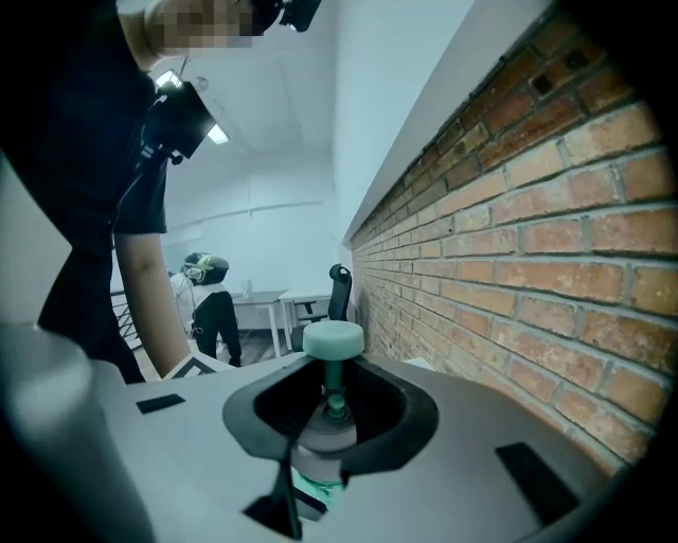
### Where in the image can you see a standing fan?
not visible

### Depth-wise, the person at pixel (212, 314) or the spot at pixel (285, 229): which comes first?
person at pixel (212, 314)

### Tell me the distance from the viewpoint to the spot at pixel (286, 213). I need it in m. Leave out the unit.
2.31

